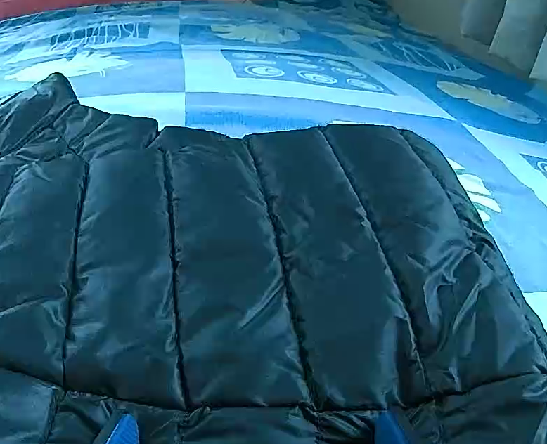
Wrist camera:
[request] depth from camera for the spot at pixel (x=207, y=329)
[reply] About 12.4cm.
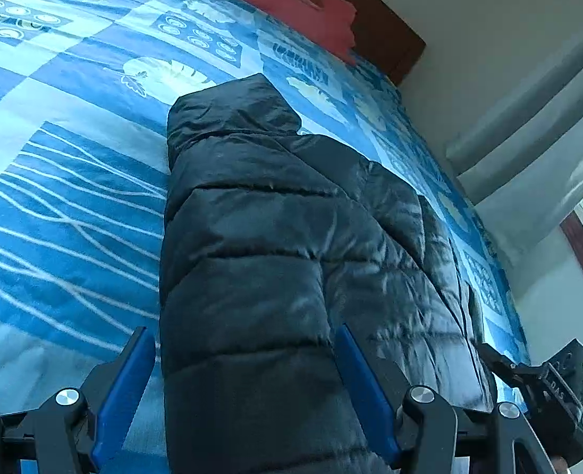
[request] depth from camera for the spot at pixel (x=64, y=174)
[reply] About 15.7cm.
